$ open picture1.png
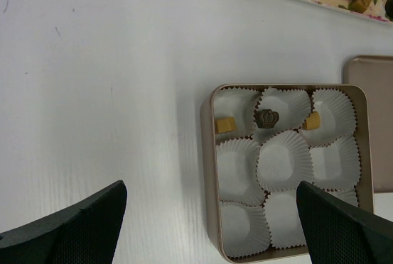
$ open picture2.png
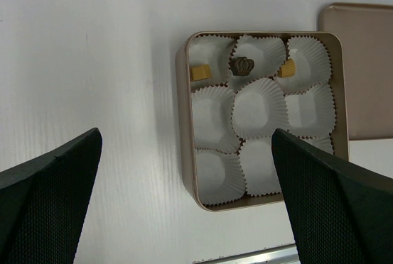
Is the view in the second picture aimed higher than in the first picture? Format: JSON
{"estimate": "no"}

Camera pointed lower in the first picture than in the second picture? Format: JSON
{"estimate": "no"}

